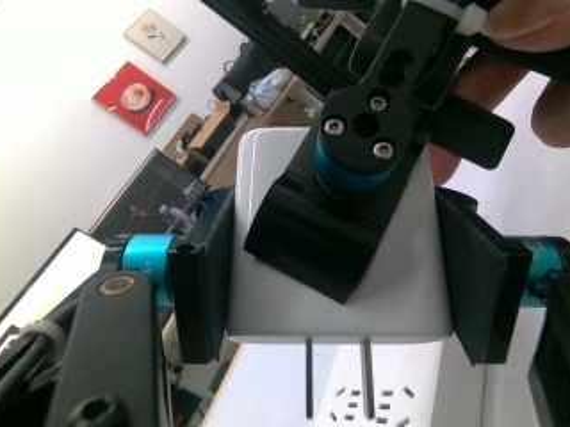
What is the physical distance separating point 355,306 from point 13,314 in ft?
5.829

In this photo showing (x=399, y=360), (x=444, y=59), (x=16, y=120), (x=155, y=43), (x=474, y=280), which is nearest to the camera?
(x=474, y=280)

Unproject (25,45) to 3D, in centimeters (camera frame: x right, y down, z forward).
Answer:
(-178.0, -115.9, 270.2)

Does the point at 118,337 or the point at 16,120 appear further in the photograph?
the point at 16,120

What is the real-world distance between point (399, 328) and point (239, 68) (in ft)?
8.386

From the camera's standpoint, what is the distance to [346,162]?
84 millimetres

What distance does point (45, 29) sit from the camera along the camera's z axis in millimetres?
2762

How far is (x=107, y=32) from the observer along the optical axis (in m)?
2.894

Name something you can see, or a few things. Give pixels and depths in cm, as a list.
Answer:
- white plastic power strip (396,402): 17.9 cm

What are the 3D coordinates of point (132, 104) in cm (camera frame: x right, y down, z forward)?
(-111.4, -80.5, 286.9)

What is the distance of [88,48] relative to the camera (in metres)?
2.831

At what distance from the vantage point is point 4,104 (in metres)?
2.597

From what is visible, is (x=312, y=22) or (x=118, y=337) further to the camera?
(x=312, y=22)

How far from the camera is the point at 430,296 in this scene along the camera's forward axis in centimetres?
8.4

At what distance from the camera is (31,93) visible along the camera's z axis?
2660 millimetres

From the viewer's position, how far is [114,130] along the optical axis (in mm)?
2795

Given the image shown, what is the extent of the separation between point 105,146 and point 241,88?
1.074 metres

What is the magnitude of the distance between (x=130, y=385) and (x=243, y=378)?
1.365 ft
